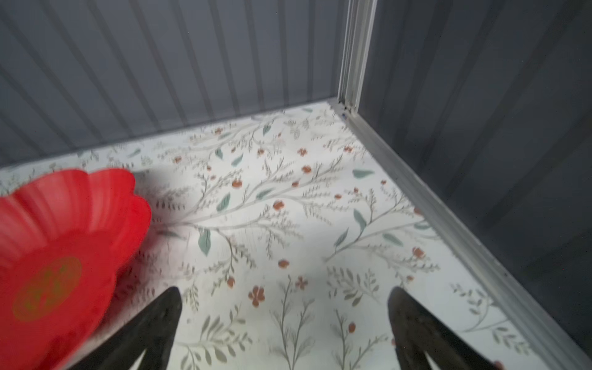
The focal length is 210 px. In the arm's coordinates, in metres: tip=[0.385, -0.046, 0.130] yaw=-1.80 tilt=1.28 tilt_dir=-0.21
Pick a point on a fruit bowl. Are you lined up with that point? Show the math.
Fruit bowl: at (75, 220)
Where the gripper would land, going straight down: (291, 352)
Gap right in the image ≈ -0.278 m
Gap up in the image ≈ 0.130 m
Image right, in the arm's axes = (cos(yaw), sin(yaw)) = (cos(-1.80), sin(-1.80)) = (-0.227, -0.974)
Image up, in the arm's axes = (-sin(yaw), cos(yaw)) = (0.974, -0.227)
Move = gap right × image right + gap up × image up = -0.278 × (-0.227, -0.974) + 0.130 × (0.974, -0.227) = (0.190, 0.241) m
New position = tip + move = (0.385, -0.046) + (0.190, 0.241) = (0.575, 0.195) m
Distance to move = √(0.190² + 0.241²) = 0.307 m
Lined up (within 0.02 m)? 0.307 ≥ 0.02, so no
